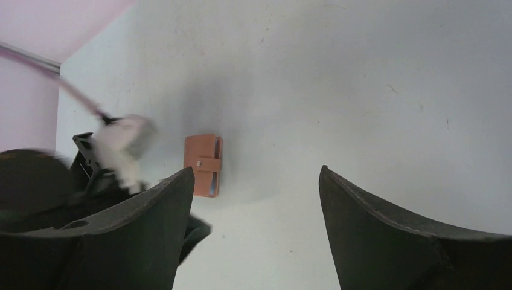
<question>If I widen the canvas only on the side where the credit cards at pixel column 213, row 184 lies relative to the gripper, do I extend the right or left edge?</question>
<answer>left</answer>
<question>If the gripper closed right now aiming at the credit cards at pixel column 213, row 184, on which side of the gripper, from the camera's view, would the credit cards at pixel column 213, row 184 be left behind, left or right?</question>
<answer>left</answer>
